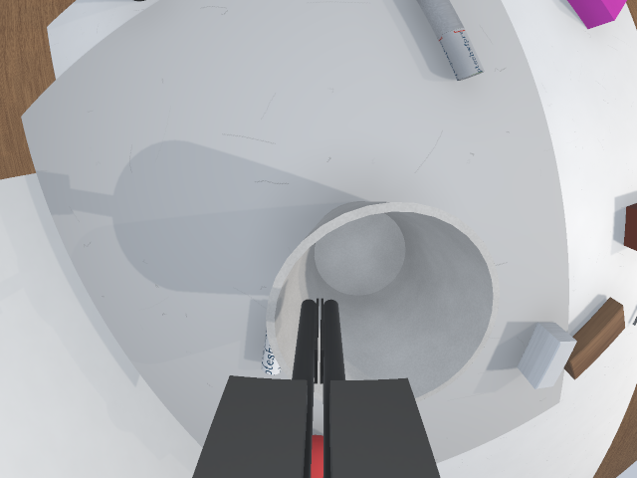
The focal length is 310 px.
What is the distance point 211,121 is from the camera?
0.543 ft

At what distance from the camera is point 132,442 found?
0.426 m

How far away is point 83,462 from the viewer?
0.301m

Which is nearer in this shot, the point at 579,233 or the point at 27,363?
the point at 579,233

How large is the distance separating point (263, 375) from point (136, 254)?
4.99 inches

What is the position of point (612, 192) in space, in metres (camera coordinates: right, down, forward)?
(0.252, -0.040, 0.178)

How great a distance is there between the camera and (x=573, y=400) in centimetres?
24.4

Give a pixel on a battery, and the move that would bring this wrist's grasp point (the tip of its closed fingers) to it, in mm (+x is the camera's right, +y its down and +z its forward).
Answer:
(452, 38), offset (74, -137, 35)

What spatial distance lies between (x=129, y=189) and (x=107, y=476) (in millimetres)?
517

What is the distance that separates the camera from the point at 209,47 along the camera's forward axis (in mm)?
153

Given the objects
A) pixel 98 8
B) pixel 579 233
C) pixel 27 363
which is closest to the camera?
pixel 98 8

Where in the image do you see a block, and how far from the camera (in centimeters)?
(545, 355), 18.5 centimeters

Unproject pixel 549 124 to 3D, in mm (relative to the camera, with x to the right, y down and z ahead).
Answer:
(164, -81, 166)

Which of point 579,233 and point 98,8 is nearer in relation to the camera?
point 98,8

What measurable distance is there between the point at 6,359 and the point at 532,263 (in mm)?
634

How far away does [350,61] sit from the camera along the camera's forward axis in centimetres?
15.7

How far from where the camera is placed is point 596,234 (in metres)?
0.188

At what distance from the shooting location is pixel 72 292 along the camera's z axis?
44.7 centimetres

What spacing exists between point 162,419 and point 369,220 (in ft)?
2.149

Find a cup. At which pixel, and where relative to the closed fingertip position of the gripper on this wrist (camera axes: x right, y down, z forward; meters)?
(390,294), offset (0.043, 0.008, 0.079)
